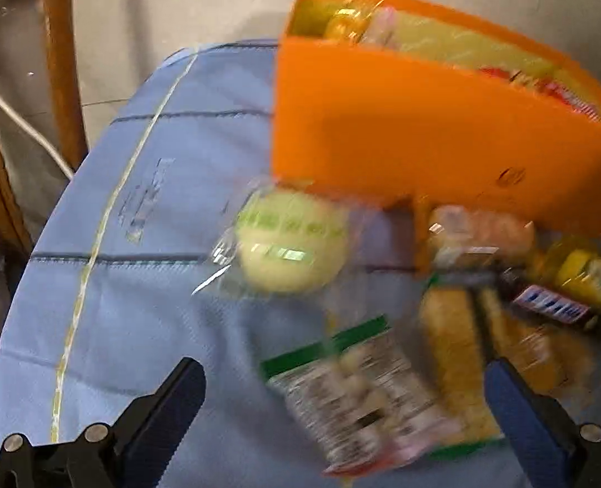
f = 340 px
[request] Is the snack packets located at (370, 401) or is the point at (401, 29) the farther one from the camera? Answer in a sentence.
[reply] The point at (401, 29) is more distant.
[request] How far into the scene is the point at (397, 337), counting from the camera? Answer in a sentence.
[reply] It's about 18 centimeters away.
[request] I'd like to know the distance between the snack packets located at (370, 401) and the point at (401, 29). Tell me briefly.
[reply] Straight line: 35 centimeters.
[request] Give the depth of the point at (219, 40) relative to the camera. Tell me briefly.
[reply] 40 centimeters.
